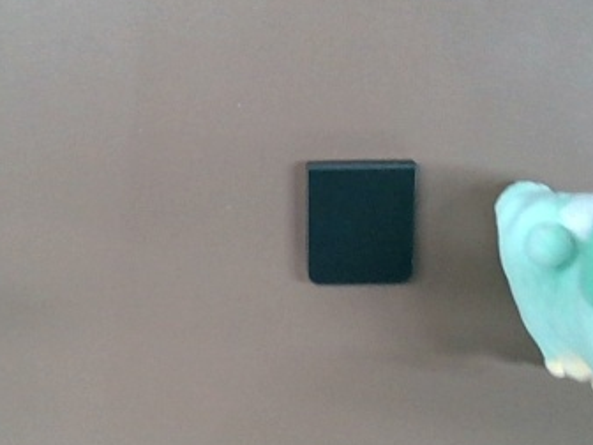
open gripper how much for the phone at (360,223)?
approximately 7.4 cm
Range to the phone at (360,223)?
approximately 46.5 cm
